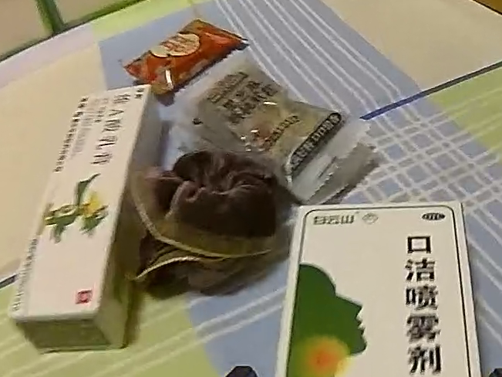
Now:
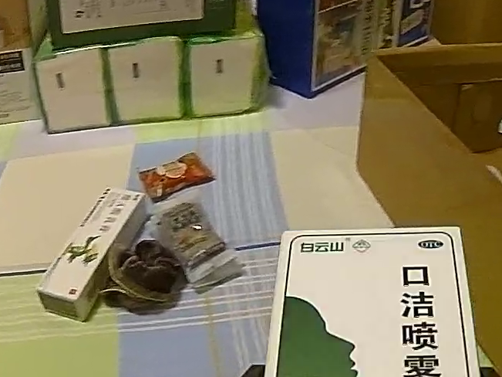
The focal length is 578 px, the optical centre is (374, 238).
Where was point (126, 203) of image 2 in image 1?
[126, 107]
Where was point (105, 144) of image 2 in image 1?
[52, 59]
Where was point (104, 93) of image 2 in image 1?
out of view
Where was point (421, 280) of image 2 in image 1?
moved
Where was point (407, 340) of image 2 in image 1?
moved
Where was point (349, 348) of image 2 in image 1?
moved
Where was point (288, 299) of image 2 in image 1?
moved
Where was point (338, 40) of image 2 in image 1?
out of view
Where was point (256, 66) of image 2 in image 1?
out of view
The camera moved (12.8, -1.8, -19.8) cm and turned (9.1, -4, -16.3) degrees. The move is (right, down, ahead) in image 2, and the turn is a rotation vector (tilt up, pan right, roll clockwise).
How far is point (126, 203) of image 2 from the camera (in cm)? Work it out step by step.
Match in image 1: (126, 107)
Lens distortion: too large to triangulate
Depth by eye ≈ 45.4 cm
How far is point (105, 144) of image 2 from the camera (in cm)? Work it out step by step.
Match in image 1: (52, 59)
Lens distortion: too large to triangulate
Depth by eye ≈ 55.7 cm
